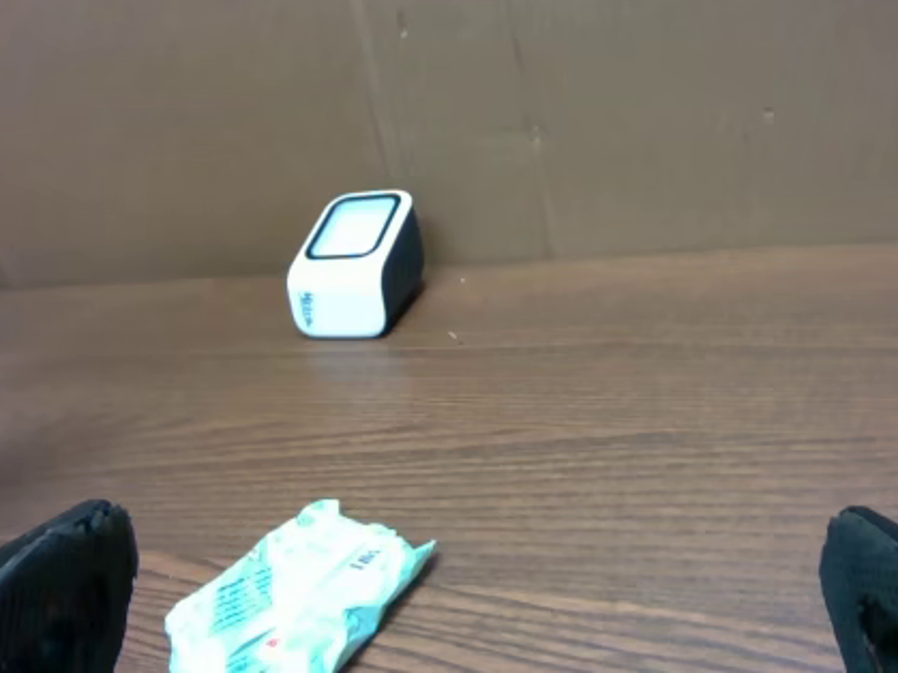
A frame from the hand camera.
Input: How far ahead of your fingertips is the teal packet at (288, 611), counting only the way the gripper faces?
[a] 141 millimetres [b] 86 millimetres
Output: [a]
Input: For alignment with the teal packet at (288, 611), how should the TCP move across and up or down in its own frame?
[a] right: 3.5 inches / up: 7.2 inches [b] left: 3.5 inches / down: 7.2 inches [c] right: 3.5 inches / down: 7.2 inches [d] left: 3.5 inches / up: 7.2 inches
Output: [b]
